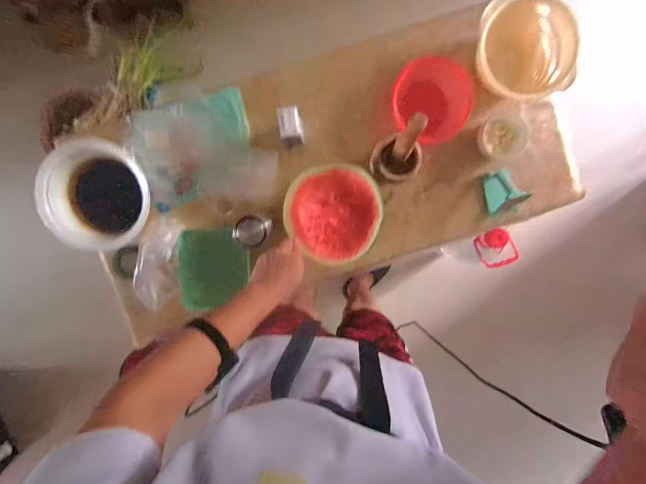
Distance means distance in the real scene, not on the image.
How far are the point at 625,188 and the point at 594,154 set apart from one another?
189 millimetres

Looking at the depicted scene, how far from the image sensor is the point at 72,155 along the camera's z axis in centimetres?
74.7

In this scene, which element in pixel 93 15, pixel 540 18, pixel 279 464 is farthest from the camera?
pixel 93 15

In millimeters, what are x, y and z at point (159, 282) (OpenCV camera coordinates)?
(-375, 94, 752)

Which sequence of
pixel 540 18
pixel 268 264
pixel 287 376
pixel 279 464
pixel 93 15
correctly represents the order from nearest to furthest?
1. pixel 279 464
2. pixel 287 376
3. pixel 268 264
4. pixel 540 18
5. pixel 93 15

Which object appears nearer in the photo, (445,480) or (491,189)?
(445,480)

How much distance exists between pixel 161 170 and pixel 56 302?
418mm

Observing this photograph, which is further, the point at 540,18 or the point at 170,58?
the point at 170,58

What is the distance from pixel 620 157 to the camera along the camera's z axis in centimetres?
136.8

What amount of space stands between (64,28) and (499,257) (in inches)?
61.39

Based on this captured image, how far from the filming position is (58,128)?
1.032 meters

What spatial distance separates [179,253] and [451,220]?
0.665 m

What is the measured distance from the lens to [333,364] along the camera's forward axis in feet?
1.470

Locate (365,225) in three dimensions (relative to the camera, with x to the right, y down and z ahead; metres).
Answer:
(0.088, -0.035, 0.681)

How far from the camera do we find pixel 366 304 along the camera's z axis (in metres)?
1.049

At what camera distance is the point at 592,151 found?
4.737ft

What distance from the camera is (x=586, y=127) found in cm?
145.7

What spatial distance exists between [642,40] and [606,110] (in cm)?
26.4

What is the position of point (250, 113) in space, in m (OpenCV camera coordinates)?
(-0.171, -0.303, 0.772)

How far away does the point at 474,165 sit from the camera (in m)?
0.801

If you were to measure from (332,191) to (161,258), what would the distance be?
0.413 metres

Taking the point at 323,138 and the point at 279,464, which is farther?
the point at 323,138

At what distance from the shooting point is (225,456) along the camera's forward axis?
0.267 metres
